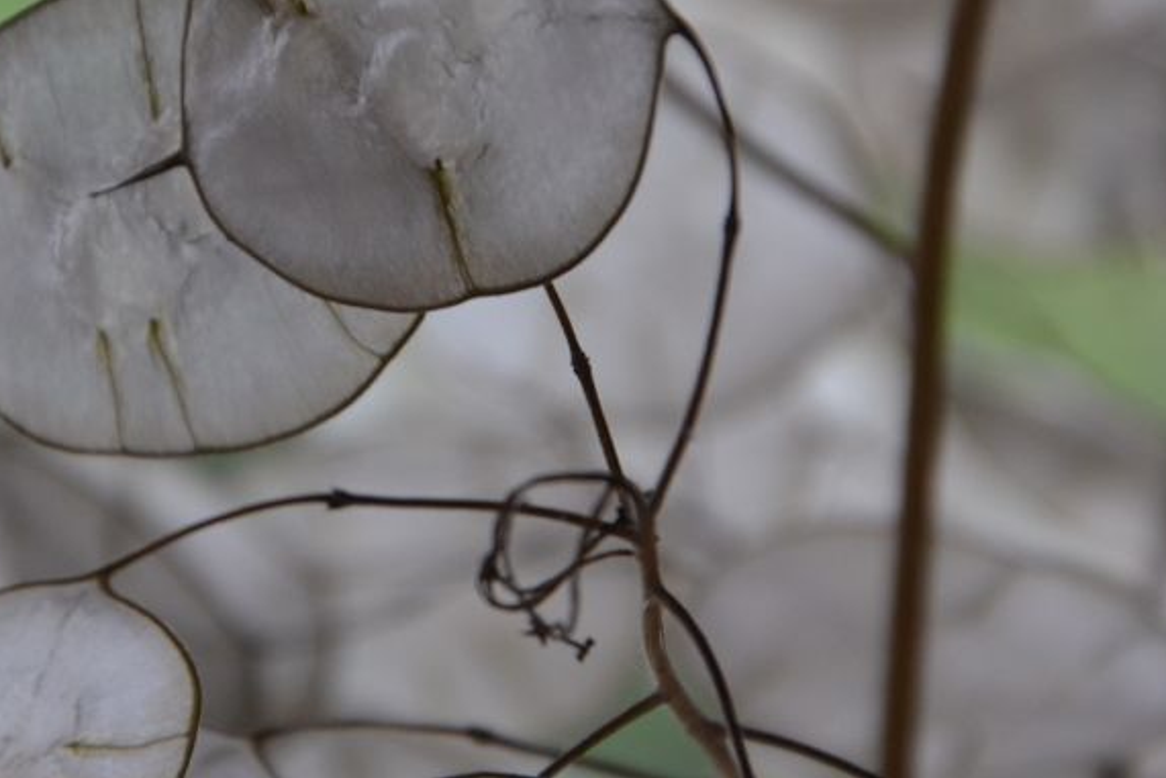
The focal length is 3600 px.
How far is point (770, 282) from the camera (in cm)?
31.9
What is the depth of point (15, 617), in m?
0.254
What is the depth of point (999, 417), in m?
0.352
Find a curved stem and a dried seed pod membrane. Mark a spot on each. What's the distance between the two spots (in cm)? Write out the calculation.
Curved stem: at (335, 507), depth: about 26.1 cm
Dried seed pod membrane: at (979, 668), depth: about 30.3 cm
Offset across the image: about 5.6 cm
Depth offset = 30.3 - 26.1 = 4.2 cm
Total distance = sqrt(offset across the image^2 + depth offset^2) = sqrt(5.6^2 + 4.2^2) = 7.0 cm
